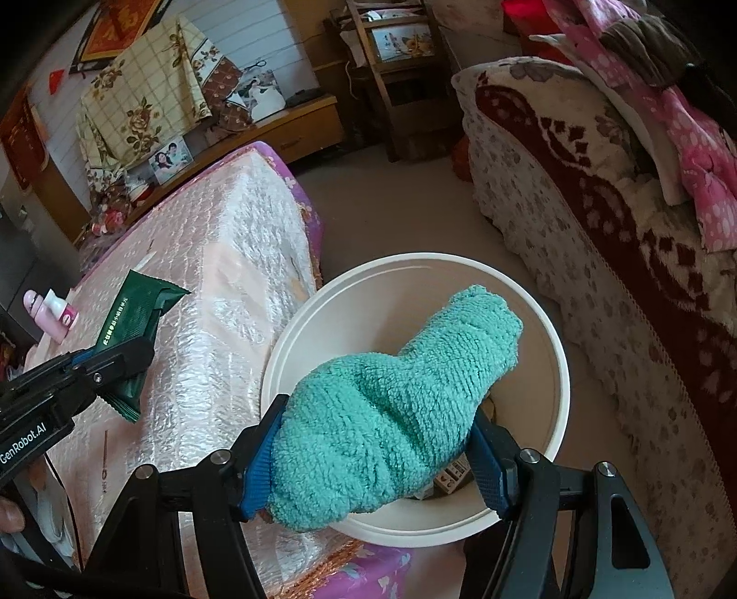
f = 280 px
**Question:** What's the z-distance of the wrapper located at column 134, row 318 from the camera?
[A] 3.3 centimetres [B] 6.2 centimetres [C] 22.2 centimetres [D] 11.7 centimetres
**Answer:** D

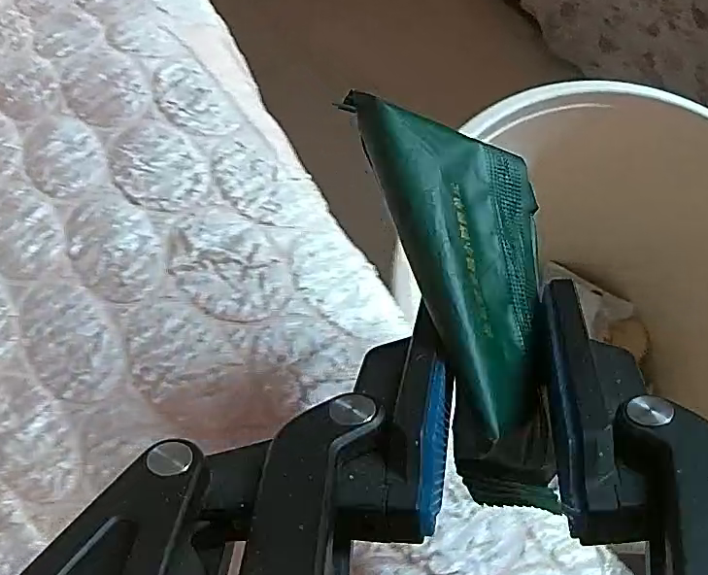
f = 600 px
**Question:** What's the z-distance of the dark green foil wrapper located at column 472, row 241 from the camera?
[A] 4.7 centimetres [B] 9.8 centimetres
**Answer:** B

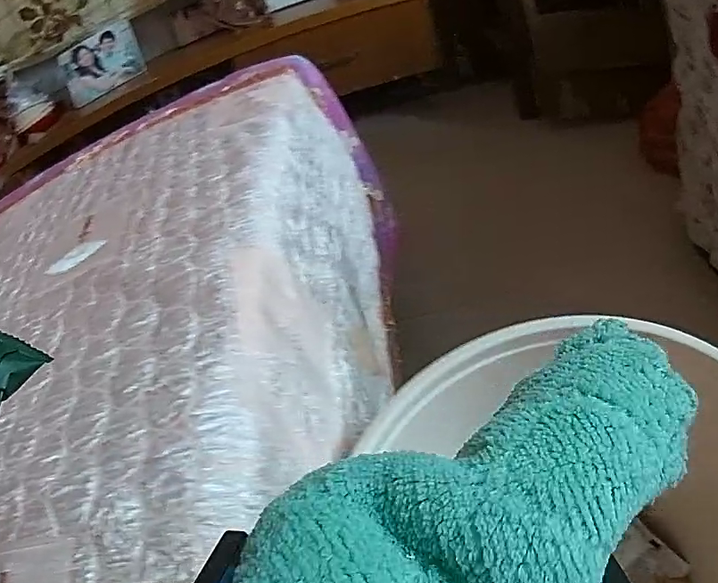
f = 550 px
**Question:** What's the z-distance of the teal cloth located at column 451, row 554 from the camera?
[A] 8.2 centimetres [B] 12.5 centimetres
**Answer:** A

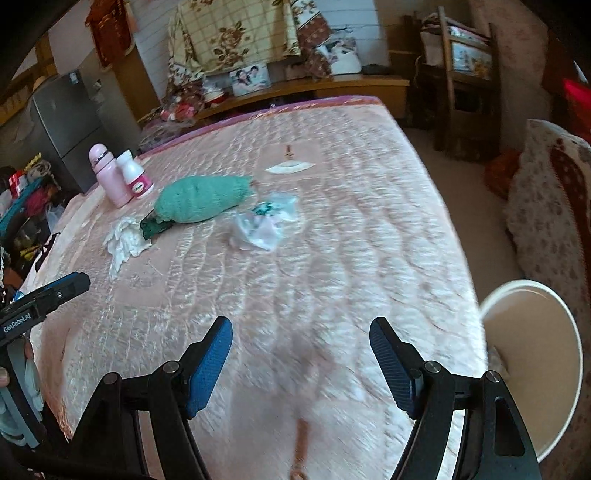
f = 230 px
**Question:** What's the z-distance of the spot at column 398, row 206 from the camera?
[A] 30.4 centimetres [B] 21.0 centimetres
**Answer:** B

